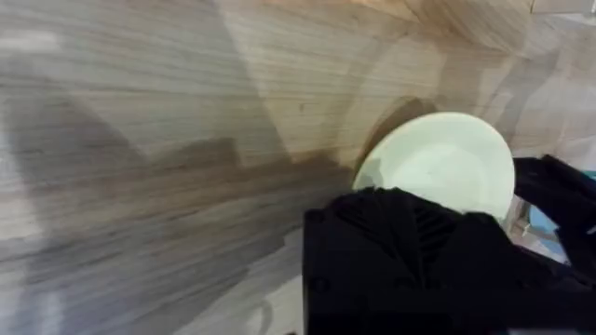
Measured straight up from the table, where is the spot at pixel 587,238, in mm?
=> 90 mm
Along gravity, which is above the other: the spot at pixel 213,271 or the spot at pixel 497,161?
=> the spot at pixel 497,161
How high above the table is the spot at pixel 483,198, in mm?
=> 46 mm
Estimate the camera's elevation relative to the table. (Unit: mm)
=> 120 mm
